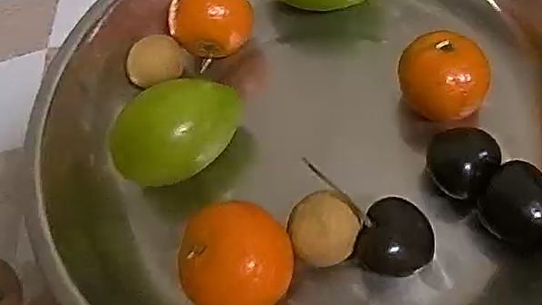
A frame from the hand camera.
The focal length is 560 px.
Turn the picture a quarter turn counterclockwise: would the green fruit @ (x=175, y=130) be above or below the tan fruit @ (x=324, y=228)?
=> Below.
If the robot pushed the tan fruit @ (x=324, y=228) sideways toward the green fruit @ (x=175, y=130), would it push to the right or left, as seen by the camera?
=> Left.
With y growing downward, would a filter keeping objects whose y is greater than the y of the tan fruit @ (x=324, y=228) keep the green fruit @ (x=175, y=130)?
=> No.
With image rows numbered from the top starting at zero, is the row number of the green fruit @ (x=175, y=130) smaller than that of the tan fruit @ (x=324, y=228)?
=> Yes.
